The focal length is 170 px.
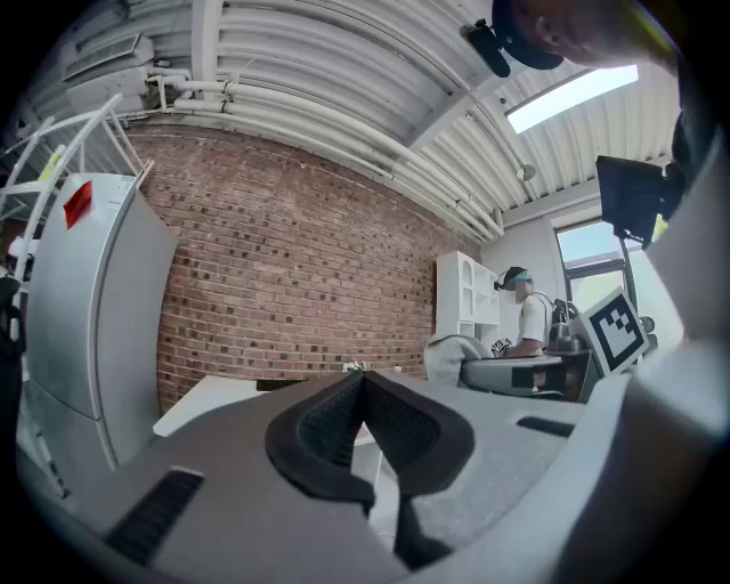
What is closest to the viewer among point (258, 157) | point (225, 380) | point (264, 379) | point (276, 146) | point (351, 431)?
point (351, 431)

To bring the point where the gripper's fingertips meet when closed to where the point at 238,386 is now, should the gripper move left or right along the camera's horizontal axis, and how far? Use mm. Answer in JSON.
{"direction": "left", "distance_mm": 681}

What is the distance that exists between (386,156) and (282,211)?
3.282 feet

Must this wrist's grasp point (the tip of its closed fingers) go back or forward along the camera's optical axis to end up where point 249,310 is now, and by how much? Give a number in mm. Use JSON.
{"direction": "forward", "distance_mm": 808}

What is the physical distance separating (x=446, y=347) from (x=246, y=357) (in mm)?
1108

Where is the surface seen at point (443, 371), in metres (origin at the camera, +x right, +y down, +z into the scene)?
(0.086, 0.090, 0.166)

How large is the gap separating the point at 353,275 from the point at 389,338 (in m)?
0.60

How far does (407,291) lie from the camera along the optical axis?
5.124 feet

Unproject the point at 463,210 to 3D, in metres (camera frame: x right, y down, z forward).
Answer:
(1.214, -0.950, 1.805)

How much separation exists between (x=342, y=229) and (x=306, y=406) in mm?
1351

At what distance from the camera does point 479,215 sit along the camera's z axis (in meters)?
1.80

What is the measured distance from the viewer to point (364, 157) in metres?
1.33

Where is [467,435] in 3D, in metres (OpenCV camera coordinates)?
(0.035, 0.049, 0.042)

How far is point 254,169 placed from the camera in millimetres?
999

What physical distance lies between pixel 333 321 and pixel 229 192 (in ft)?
3.81

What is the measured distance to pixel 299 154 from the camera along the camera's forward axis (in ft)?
3.90

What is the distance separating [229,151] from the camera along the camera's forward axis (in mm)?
899

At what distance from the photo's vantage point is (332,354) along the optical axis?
1139mm

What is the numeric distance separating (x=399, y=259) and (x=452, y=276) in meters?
0.55

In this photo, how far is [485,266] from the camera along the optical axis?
244.2 cm

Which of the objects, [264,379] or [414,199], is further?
[414,199]

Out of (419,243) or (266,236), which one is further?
(419,243)

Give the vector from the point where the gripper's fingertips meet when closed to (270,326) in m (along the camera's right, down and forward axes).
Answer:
(-0.577, 0.182, 0.861)

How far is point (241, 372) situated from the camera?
0.84 m

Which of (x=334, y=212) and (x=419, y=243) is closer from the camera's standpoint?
(x=334, y=212)

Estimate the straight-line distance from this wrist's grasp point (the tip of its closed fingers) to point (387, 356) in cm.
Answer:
136.2

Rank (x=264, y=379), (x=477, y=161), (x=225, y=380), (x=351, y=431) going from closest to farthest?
(x=351, y=431)
(x=225, y=380)
(x=264, y=379)
(x=477, y=161)
